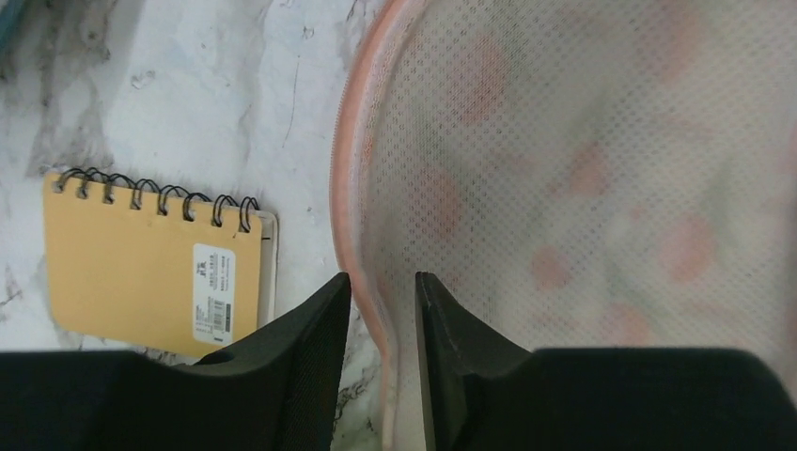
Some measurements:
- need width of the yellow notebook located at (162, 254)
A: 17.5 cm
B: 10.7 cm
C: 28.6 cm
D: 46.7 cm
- B
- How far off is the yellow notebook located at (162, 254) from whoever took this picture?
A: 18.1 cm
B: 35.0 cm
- A
